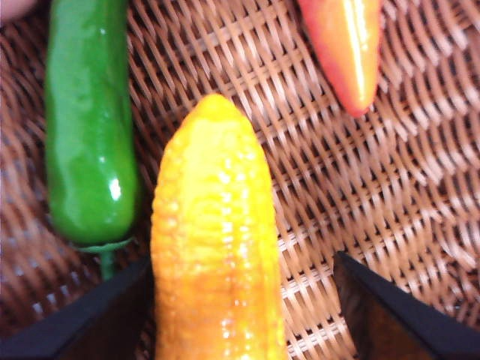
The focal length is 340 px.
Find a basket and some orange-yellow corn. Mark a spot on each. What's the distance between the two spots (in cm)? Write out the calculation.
Basket: pixel (337, 187), depth ≈ 14.6 cm
Orange-yellow corn: pixel (217, 247), depth ≈ 9.4 cm
Difference across the image ≈ 5.0 cm
Depth difference = 14.6 - 9.4 = 5.2 cm
Distance = √(difference across the image² + depth difference²) = √(5.0² + 5.2²) = 7.2 cm
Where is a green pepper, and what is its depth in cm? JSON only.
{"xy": [86, 127], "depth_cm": 11.3}
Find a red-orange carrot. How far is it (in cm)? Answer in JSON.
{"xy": [346, 45], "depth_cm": 12.4}
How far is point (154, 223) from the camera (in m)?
0.104
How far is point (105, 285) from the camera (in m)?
0.097
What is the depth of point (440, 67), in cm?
12.0
